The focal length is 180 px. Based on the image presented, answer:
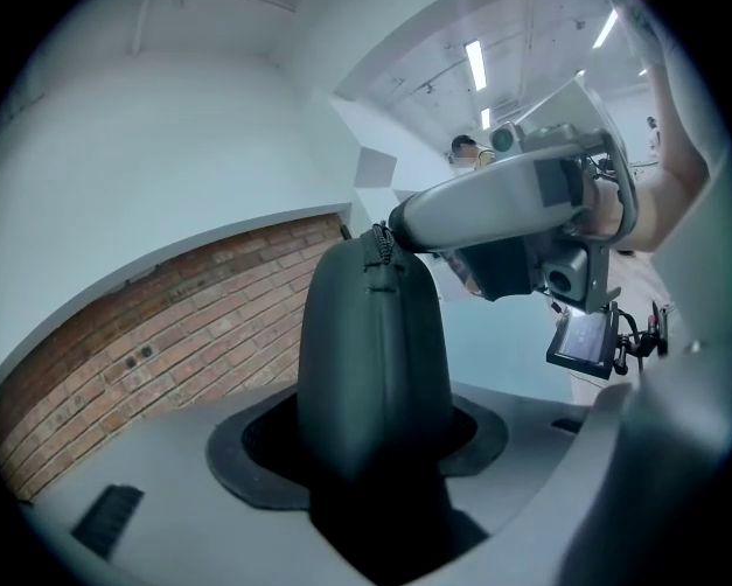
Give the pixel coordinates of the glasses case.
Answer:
(368, 356)

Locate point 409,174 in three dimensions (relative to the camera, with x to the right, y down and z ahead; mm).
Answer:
(369, -1003, 1304)

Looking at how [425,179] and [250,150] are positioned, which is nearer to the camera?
[250,150]

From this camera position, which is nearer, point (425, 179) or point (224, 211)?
point (224, 211)

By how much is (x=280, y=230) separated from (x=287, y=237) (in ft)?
0.153

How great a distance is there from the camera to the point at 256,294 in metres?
0.623

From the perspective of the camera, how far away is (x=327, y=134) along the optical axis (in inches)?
31.06

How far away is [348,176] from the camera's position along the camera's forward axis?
0.871m

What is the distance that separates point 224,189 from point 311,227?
449mm

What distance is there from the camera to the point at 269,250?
0.691 metres

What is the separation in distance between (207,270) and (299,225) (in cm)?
46.9

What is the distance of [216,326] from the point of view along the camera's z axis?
500mm

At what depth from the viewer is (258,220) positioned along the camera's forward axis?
570mm

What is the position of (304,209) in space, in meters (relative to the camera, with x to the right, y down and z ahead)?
(-0.271, -0.368, 0.707)

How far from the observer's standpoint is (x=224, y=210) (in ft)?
1.538

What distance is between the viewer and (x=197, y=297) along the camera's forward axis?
472mm

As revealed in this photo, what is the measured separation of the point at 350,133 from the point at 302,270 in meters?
0.777

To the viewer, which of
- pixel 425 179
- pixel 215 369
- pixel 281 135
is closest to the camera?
pixel 215 369
